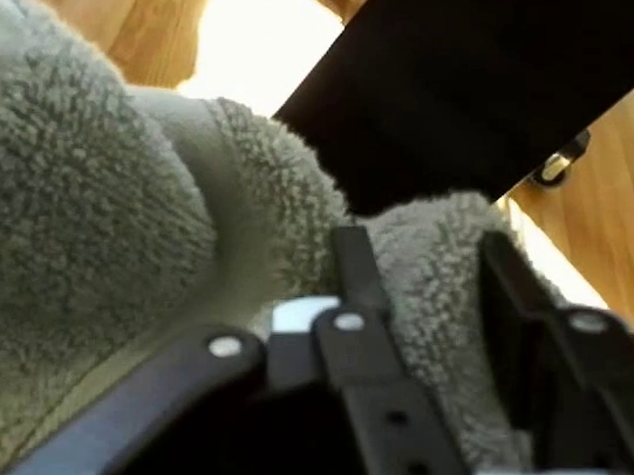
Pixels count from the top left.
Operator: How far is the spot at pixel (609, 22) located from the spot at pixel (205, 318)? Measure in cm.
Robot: About 22.5cm apart.
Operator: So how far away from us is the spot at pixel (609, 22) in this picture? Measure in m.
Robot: Approximately 0.316m.
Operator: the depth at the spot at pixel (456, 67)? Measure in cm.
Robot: Roughly 34.7cm.
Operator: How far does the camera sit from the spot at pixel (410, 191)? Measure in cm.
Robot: Somewhere near 38.8cm.
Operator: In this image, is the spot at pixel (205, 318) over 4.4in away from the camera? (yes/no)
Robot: Yes
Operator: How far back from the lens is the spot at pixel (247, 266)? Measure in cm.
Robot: Looks like 15.9cm.
